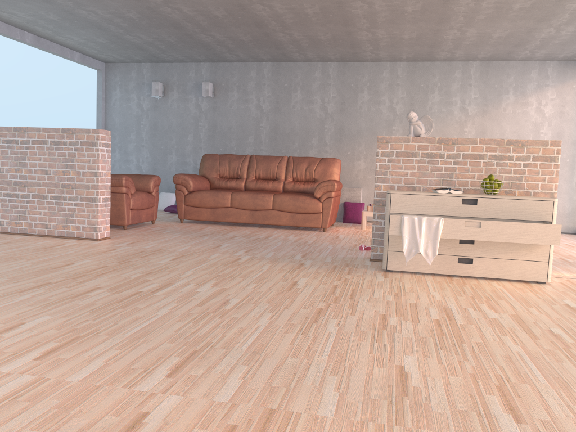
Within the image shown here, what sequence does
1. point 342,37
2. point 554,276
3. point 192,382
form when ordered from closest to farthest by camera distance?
point 192,382
point 554,276
point 342,37

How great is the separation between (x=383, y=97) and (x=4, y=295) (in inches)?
245

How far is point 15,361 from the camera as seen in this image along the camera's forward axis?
179 centimetres

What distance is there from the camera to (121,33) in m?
6.61

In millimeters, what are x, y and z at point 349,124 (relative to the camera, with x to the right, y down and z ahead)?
(953, -1428, 7793)

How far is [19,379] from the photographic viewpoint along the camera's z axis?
64.9 inches

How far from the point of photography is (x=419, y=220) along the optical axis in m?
3.47

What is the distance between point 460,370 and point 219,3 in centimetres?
462

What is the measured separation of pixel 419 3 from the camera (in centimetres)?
502

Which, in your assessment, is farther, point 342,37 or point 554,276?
point 342,37

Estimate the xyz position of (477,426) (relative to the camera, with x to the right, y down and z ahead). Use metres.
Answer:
(0.55, 0.62, 1.46)

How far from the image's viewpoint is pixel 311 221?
20.5 ft

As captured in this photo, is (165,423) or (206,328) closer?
(165,423)

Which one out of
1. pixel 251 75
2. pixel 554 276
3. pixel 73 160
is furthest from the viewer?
pixel 251 75

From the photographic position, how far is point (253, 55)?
24.7 ft

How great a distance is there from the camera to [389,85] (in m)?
7.62

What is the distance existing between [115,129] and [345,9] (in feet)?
16.2

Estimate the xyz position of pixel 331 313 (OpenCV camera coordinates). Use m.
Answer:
(0.22, 0.50, 2.59)

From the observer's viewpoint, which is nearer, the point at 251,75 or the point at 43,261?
the point at 43,261

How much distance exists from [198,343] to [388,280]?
1.76m

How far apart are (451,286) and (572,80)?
5334 mm

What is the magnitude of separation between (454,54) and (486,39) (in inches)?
33.4

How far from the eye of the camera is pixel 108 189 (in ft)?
16.0
